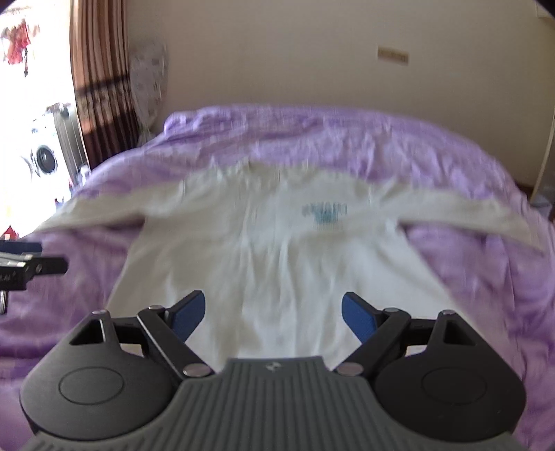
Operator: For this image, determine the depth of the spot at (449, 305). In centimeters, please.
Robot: approx. 24.0cm
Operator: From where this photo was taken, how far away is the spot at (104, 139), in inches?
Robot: approx. 57.9in
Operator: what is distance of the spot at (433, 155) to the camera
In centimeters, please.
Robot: approx. 77.0cm
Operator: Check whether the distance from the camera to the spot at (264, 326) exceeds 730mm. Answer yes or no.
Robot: no
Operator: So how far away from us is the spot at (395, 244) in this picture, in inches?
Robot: approx. 17.2in
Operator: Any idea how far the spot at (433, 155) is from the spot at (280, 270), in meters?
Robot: approx. 0.741m
